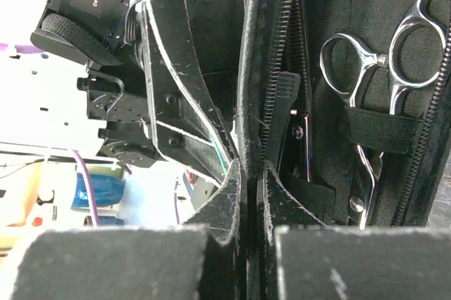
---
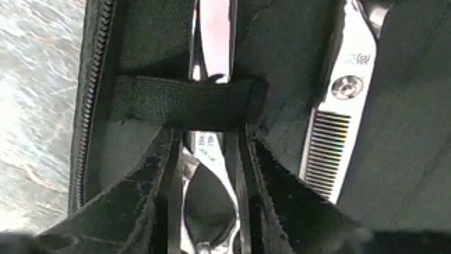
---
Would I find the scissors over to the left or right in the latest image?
right

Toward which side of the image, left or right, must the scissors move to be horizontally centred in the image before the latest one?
left

